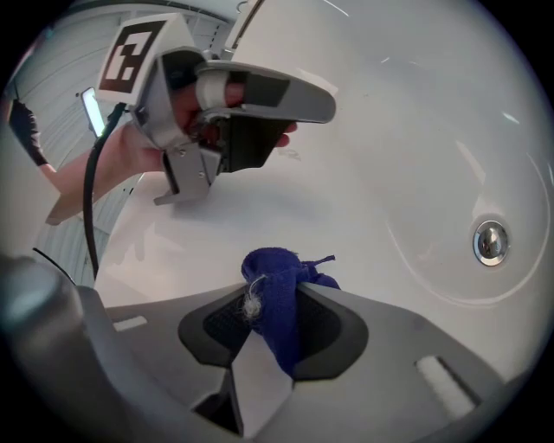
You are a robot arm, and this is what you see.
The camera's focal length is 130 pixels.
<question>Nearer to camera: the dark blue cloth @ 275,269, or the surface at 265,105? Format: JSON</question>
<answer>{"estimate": "surface at 265,105"}</answer>
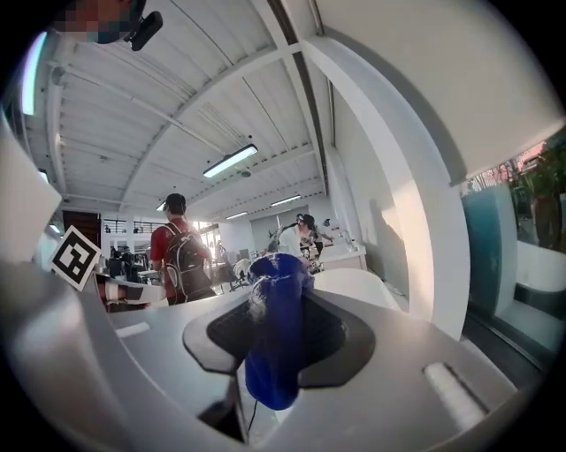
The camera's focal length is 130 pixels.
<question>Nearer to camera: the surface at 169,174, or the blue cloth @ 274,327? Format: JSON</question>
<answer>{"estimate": "blue cloth @ 274,327"}</answer>
